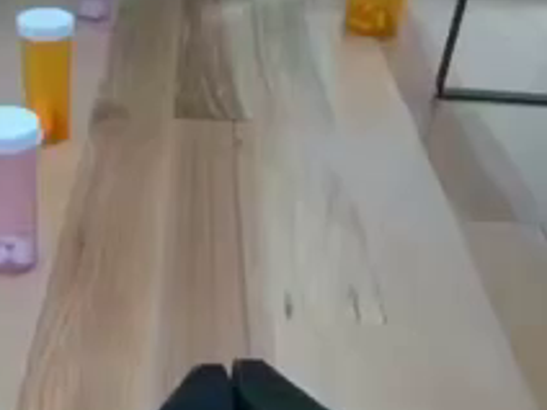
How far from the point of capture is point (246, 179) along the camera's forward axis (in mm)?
405

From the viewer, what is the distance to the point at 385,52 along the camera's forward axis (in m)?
0.563

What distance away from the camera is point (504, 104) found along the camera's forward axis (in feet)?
1.688

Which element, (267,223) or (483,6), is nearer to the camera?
(267,223)

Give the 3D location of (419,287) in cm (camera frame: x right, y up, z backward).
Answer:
(5.7, -3.4, -34.8)

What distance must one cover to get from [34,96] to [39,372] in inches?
6.67

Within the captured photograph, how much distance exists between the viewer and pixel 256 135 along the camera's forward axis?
0.445 m

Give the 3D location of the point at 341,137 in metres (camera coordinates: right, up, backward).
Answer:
(0.034, 0.035, -0.453)

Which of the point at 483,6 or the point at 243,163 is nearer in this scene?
the point at 243,163

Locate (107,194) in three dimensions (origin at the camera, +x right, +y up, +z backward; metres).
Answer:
(-0.077, 0.005, -0.378)

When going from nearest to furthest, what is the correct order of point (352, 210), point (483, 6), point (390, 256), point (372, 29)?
point (390, 256), point (352, 210), point (372, 29), point (483, 6)

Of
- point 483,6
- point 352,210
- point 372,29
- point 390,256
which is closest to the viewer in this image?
point 390,256

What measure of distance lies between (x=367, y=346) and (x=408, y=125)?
7.64 inches

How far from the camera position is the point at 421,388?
298 millimetres

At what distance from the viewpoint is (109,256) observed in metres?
0.338

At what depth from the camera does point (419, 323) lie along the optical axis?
329 mm

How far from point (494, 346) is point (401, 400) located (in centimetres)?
5.2

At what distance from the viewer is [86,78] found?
0.481m

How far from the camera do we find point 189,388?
9.5cm

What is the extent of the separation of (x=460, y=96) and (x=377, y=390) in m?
0.265

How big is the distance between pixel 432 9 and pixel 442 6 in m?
0.012

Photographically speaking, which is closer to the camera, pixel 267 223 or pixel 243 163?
pixel 267 223

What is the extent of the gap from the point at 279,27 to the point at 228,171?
8.11 inches
